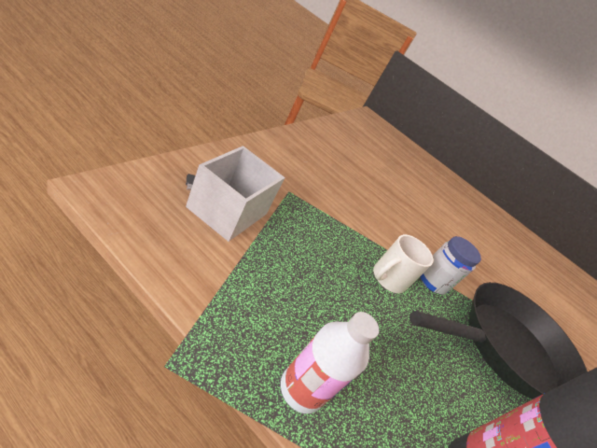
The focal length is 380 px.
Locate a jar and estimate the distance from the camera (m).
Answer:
(451, 265), 0.690 m

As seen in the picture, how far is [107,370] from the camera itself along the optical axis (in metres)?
1.044

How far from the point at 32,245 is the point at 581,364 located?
146.7 cm

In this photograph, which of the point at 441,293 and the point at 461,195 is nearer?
the point at 441,293

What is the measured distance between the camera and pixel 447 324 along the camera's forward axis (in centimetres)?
58.8

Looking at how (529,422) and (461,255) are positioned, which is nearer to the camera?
(529,422)

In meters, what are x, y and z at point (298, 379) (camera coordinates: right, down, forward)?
(-0.001, 0.178, 0.437)

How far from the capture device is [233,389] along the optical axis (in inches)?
17.51

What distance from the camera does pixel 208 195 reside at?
584 mm

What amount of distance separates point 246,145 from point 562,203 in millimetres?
915

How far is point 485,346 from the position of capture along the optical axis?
2.125 feet

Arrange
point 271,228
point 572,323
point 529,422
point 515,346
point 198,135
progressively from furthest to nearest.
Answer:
point 198,135 > point 572,323 > point 515,346 > point 271,228 > point 529,422

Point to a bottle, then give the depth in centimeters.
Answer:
(328, 363), 39.5 centimeters

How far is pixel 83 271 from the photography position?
1.214 metres

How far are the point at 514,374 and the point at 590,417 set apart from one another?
10.58 inches

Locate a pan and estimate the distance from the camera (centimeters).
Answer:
[514, 340], 73.2 centimeters

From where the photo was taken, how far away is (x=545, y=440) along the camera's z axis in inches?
15.33

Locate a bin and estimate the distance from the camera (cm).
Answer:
(225, 201), 57.2 cm

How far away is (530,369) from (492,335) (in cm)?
8.1

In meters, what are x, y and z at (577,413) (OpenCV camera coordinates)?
(0.270, 0.184, 0.368)

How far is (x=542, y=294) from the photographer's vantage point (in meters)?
0.913
